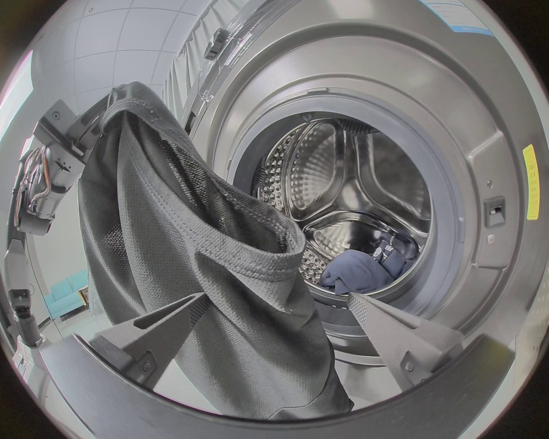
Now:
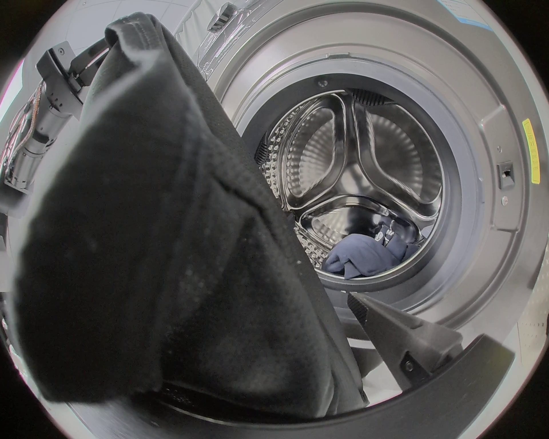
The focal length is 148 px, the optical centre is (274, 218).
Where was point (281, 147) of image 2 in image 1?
[285, 161]
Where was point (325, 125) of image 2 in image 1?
[328, 139]
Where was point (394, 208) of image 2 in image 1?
[394, 224]
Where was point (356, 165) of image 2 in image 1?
[355, 180]
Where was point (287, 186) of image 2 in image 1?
[291, 198]
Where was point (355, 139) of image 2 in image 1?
[355, 153]
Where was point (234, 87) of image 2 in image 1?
[231, 117]
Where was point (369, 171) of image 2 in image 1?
[368, 188]
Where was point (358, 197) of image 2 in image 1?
[358, 213]
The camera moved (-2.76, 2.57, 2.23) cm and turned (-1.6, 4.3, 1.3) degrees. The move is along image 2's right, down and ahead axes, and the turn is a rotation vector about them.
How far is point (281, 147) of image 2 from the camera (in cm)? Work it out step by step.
In image 1: (285, 161)
Lens distortion: small
Without the rotation = (285, 161) rotated by (1.6, -4.3, -1.3) degrees = (273, 156)
Shift in y = 156 - 147 = 9 px, too small to triangulate
Estimated depth ≈ 45.8 cm
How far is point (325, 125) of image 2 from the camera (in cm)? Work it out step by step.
In image 1: (328, 139)
Lens distortion: too large to triangulate
Estimated depth ≈ 37.2 cm
